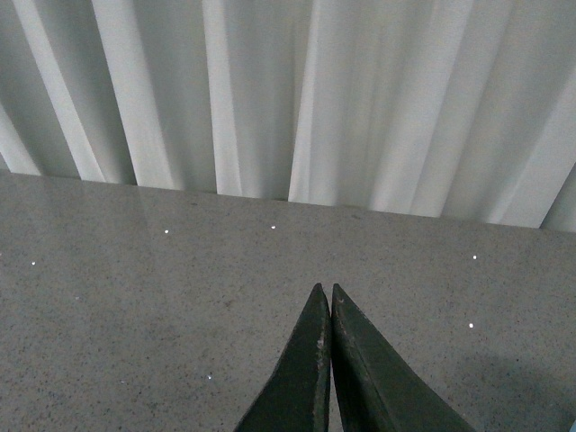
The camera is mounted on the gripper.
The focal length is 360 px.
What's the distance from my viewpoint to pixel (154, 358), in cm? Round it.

about 37 cm

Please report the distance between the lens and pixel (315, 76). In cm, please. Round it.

about 49 cm

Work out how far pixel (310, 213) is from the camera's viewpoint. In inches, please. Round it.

about 24 in

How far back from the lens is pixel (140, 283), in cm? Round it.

about 46 cm

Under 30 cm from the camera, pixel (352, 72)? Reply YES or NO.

NO

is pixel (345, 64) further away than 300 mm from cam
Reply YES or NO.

YES

